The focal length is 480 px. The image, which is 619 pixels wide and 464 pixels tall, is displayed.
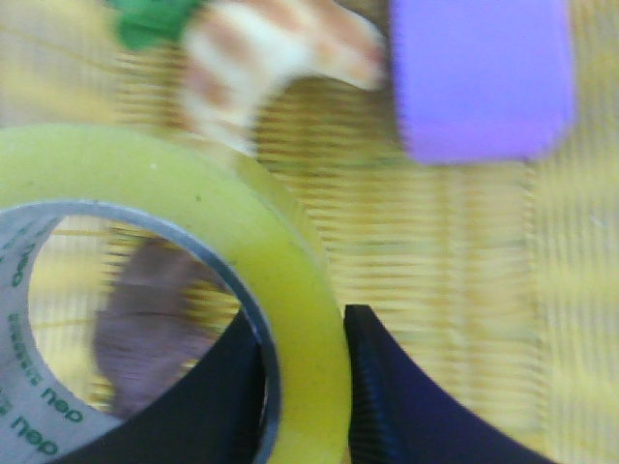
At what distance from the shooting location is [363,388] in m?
0.087

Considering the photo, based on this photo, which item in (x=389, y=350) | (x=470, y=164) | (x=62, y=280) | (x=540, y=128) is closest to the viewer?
(x=389, y=350)

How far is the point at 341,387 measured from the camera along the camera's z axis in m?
0.095

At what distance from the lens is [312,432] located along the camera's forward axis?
9.6 centimetres

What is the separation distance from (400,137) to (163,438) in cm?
20.4

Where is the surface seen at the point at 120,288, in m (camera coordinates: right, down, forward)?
(-0.092, 0.034, 0.238)

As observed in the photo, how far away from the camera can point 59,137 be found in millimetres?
85

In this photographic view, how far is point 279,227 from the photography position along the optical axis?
8.8 cm

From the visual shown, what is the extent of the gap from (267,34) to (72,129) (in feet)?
0.509

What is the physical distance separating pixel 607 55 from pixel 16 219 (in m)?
0.234

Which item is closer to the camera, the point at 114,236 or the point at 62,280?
the point at 62,280

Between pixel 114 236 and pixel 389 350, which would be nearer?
pixel 389 350

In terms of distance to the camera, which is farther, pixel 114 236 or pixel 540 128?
pixel 114 236

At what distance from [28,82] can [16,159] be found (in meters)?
0.145

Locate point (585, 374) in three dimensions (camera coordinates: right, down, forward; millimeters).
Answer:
(123, 67, 211)

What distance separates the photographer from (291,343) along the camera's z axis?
9.2 cm

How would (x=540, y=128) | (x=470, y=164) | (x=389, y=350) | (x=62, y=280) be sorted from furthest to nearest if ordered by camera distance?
(x=470, y=164), (x=62, y=280), (x=540, y=128), (x=389, y=350)

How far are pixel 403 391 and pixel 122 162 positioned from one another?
62mm

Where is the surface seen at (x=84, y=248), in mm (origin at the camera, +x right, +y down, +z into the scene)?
(-106, 13, 229)

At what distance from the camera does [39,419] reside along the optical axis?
0.405 ft

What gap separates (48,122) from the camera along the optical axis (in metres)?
0.212

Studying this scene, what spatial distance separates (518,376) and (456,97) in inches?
5.29

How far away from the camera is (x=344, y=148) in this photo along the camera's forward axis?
0.812 feet
